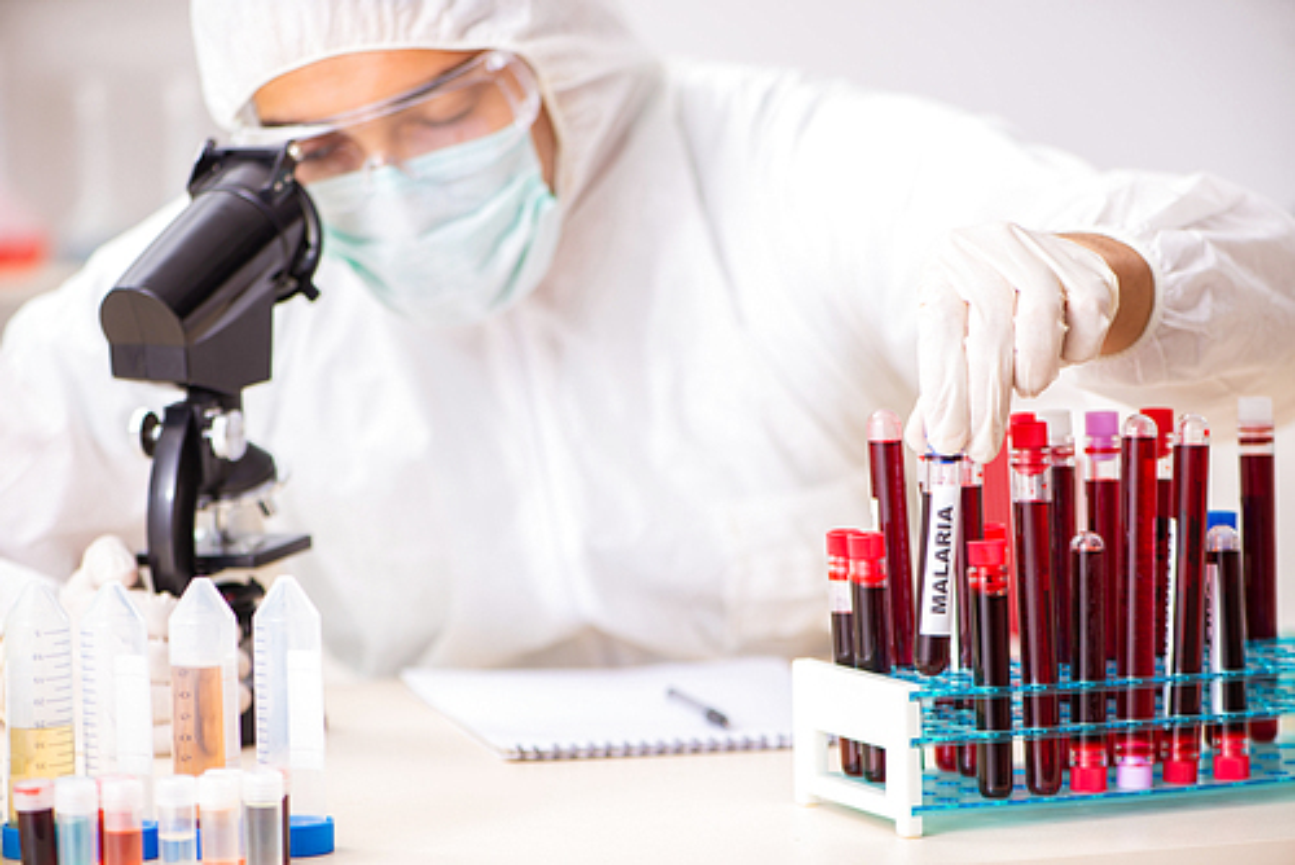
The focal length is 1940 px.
the goggles lens actual length: 173 mm.
the sample vial @ (291, 692) width estimate: 25 mm.
length of the blood sample in tube @ (1138, 604): 151 mm.
the microscope z distance from camera: 916 mm.
the goggles lens vs the blood sample in tube @ (1138, 604) closest: The blood sample in tube.
approx. length of the test tube @ (1037, 602): 149 mm.
closest between the test tube @ (1037, 602) and the spiral notebook: The test tube.
